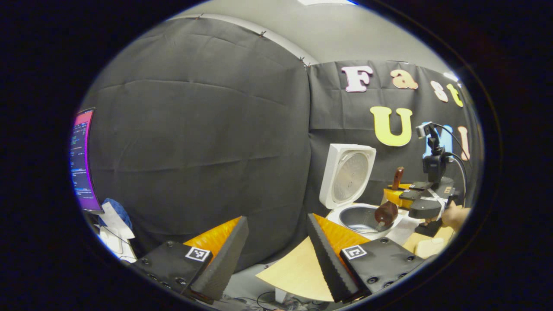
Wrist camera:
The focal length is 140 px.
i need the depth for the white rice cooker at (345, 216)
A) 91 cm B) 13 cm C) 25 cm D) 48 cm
D
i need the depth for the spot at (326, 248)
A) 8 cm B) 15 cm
A
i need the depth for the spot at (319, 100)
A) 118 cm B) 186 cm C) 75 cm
A
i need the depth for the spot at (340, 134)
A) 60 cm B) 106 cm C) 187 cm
B
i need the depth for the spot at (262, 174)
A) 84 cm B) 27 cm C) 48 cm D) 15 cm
A
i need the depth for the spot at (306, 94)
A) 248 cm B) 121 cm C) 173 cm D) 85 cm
B
